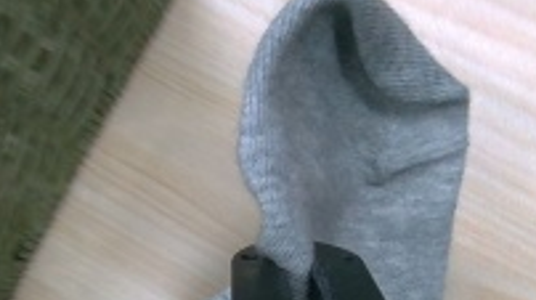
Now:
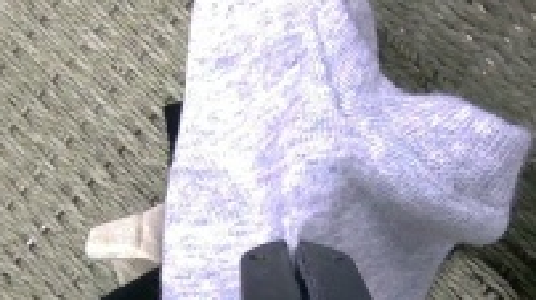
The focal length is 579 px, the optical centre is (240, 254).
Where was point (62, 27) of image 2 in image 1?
out of view
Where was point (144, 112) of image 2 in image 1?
out of view
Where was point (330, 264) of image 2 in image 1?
moved
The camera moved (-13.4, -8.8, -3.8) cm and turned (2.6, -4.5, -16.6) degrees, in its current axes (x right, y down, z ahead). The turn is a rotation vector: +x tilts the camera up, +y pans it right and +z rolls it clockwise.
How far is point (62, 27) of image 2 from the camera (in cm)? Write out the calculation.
Same point in image 1: out of view, so can't triangulate
Depth by eye ~ 26.8 cm
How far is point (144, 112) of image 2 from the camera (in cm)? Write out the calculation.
Same point in image 1: out of view, so can't triangulate
Depth by eye ~ 26.0 cm
